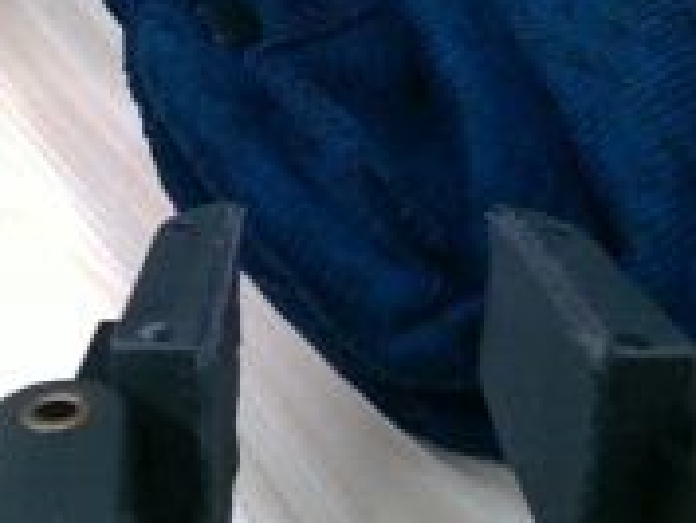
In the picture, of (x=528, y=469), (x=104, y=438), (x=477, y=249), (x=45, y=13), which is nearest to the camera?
(x=104, y=438)

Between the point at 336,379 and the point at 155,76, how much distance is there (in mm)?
65

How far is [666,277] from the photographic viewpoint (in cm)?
13.9

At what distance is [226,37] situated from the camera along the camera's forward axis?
15.3cm

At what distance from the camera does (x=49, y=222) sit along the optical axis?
0.623ft

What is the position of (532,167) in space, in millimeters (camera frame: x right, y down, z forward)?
(29, -15, 140)

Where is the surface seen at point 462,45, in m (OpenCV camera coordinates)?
(0.019, -0.038, 0.148)

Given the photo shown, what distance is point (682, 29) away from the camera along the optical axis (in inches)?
5.82

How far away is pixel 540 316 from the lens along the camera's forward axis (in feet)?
0.28

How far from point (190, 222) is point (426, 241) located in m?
0.06

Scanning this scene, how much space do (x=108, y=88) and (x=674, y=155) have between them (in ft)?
0.45

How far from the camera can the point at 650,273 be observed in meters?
0.14

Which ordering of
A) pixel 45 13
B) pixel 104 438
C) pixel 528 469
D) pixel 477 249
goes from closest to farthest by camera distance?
pixel 104 438 < pixel 528 469 < pixel 477 249 < pixel 45 13

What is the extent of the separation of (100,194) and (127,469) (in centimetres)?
13.9

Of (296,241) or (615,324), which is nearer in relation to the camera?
(615,324)

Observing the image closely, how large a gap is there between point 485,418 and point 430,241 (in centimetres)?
3.2

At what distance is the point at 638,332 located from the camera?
7.5cm

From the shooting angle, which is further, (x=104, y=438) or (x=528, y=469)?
(x=528, y=469)

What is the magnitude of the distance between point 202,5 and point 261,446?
8.2 cm

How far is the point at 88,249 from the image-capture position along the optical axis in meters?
0.18

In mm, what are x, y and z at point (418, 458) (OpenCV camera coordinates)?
(12, 34, 154)

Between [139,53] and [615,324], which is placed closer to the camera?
[615,324]

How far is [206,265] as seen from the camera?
0.275 ft
